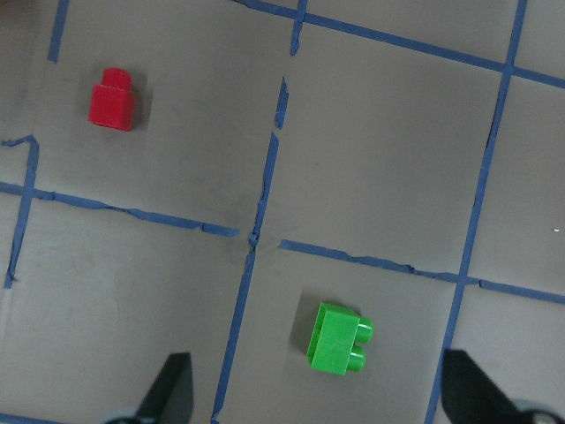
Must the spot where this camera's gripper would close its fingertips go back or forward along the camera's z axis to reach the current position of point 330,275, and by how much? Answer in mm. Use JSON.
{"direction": "forward", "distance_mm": 291}

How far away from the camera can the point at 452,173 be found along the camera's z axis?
45.7 cm

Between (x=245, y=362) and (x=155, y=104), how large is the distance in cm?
29.2

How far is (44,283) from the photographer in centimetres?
42.7

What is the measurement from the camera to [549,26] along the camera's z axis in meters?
0.457

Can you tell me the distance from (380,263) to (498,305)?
14.8 centimetres

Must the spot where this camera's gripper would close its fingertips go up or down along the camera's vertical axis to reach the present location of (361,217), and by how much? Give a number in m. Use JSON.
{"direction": "up", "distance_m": 0.051}

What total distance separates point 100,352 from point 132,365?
0.037 m

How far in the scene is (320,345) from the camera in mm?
422

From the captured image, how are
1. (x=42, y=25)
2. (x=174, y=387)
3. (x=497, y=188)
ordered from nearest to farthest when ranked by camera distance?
(x=174, y=387)
(x=42, y=25)
(x=497, y=188)

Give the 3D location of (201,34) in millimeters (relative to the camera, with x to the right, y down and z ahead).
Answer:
(-86, -185, 426)

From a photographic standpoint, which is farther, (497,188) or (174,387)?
(497,188)

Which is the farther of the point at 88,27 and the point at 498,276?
the point at 498,276

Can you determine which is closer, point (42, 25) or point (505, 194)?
point (42, 25)

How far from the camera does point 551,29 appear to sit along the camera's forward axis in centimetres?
45.8

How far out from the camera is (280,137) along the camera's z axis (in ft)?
1.439

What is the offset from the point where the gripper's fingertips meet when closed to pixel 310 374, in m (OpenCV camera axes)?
(0.017, 0.123, 0.295)

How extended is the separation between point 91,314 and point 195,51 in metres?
0.296

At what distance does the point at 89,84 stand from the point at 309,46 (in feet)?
0.758

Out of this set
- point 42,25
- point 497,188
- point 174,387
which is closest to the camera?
point 174,387

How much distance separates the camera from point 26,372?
0.431 metres

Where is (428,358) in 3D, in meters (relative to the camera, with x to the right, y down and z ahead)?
(0.164, 0.166, 0.466)

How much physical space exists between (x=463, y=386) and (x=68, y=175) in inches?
16.40

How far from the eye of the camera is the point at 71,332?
0.432 m

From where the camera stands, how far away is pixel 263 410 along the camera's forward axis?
0.453 m

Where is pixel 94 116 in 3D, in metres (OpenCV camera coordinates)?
(-0.182, -0.092, 0.393)

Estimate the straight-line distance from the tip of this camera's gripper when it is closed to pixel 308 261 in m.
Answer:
0.289
